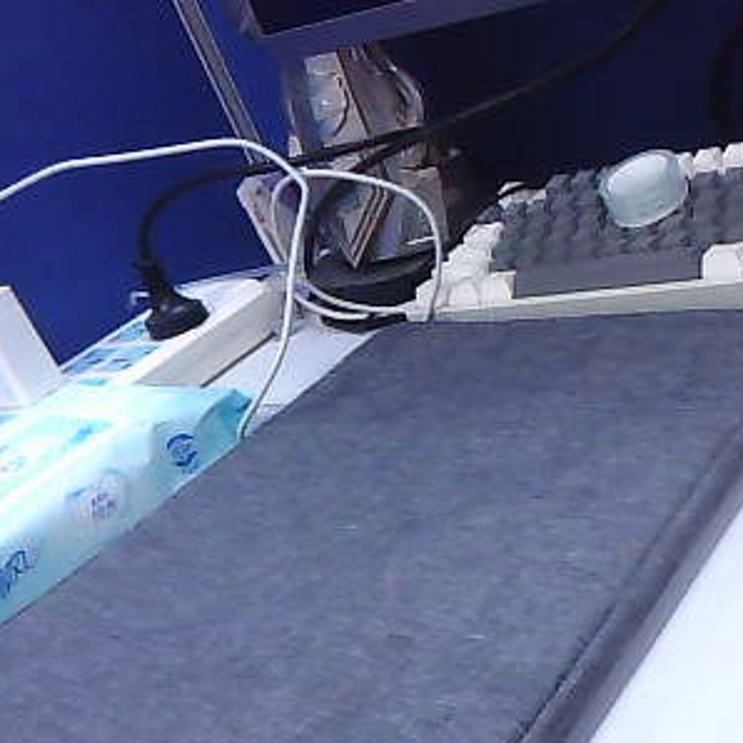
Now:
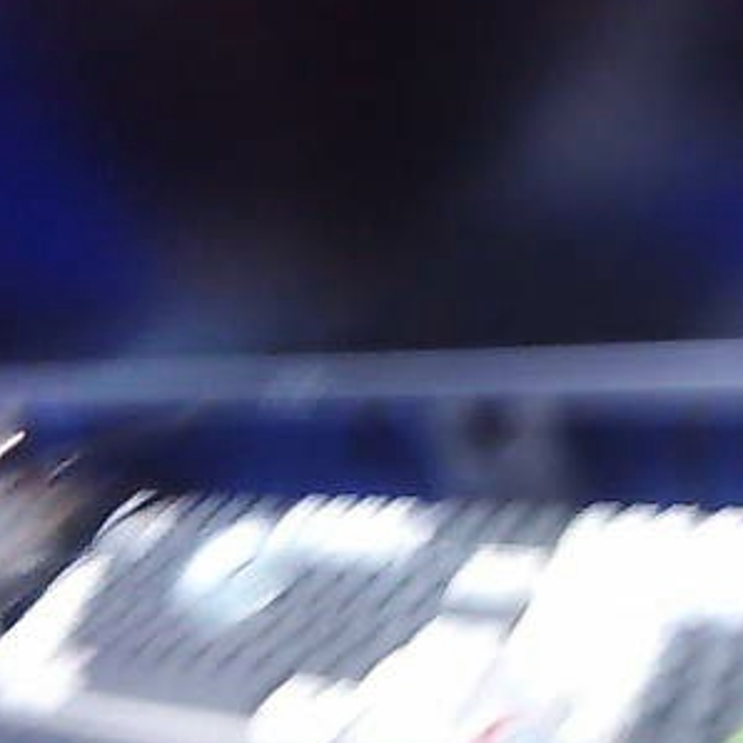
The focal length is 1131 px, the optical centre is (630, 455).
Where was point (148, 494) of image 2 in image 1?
[518, 183]
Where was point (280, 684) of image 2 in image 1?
[707, 250]
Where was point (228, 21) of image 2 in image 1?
out of view
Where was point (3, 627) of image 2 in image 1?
[408, 290]
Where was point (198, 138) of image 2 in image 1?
out of view
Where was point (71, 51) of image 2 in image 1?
out of view
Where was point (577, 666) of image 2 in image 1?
out of view
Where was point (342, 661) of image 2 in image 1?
out of view
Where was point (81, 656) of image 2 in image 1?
[507, 274]
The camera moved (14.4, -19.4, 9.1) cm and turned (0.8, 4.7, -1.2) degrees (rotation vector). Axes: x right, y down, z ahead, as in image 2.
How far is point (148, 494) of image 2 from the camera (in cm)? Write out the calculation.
Match in image 1: (518, 183)
Lens distortion: small
With the camera's turn undone = (518, 183) rotated by (-0.8, -4.7, 1.2) degrees = (430, 193)
Parallax in y = 193 − 494 = -301 px
Pixels from centre = 193 − 455 = -262 px
Depth = (focal length × move down − pixels from centre × move ahead) ÷ parallax = (1131 × (-19.4) − (-262) × 9.1) ÷ (-301) = (-21941.4 − (-2384.2)) ÷ (-301) = -19557.2 ÷ (-301) = 65.0 cm
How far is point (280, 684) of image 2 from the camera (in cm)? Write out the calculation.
Match in image 1: (707, 250)
Lens distortion: small
With the camera's turn undone = (707, 250) rotated by (-0.8, -4.7, 1.2) degrees = (618, 267)
Parallax in y = 267 − 684 = -417 px
Pixels from centre = 267 − 455 = -188 px
Depth = (focal length × move down − pixels from centre × move ahead) ÷ parallax = (1131 × (-19.4) − (-188) × 9.1) ÷ (-417) = (-21941.4 − (-1710.8)) ÷ (-417) = -20230.6 ÷ (-417) = 48.5 cm
